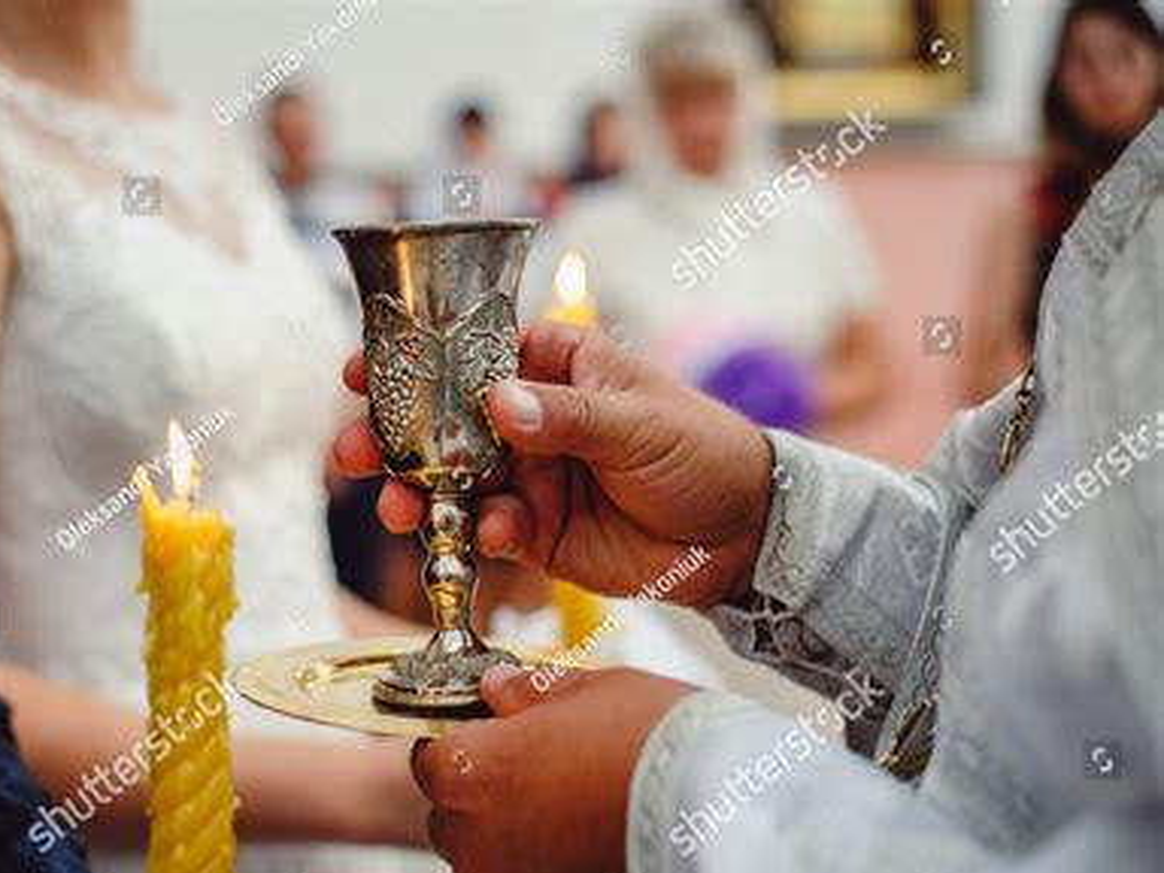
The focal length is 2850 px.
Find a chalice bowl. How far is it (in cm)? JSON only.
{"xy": [441, 416], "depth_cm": 100.5}
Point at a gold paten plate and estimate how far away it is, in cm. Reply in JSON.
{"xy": [350, 686], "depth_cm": 101.5}
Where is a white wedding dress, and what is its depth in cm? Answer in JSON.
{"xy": [110, 401], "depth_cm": 137.4}
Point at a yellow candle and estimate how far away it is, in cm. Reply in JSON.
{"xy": [189, 719], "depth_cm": 93.7}
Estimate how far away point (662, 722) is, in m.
0.948
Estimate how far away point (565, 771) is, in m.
0.954
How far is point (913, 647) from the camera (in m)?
1.120
